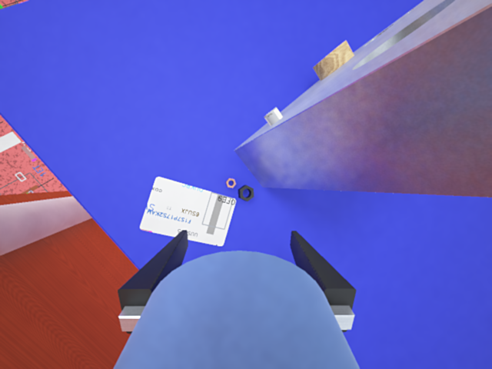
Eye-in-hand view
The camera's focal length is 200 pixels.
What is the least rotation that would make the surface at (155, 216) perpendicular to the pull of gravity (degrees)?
0°
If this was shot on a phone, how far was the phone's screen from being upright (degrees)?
71°
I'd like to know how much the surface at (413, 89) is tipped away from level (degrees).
90°
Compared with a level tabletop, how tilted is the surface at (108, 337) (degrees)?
90°
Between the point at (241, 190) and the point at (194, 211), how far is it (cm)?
5 centimetres
